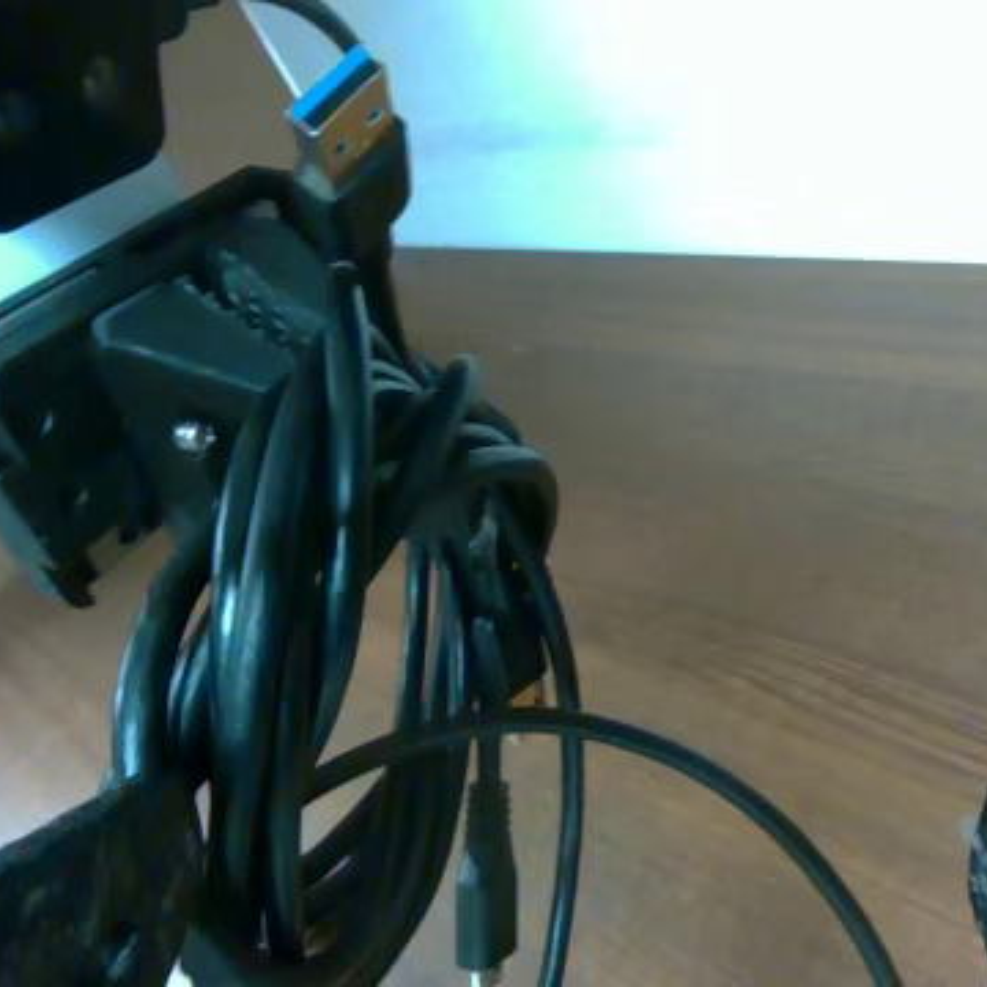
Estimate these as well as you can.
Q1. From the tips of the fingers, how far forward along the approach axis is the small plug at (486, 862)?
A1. 7.0 cm ahead.

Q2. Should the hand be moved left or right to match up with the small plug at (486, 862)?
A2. Left for the small plug at (486, 862).

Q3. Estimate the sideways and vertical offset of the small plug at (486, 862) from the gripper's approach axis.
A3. The gripper should go 2.3 cm left and 8.2 cm down.

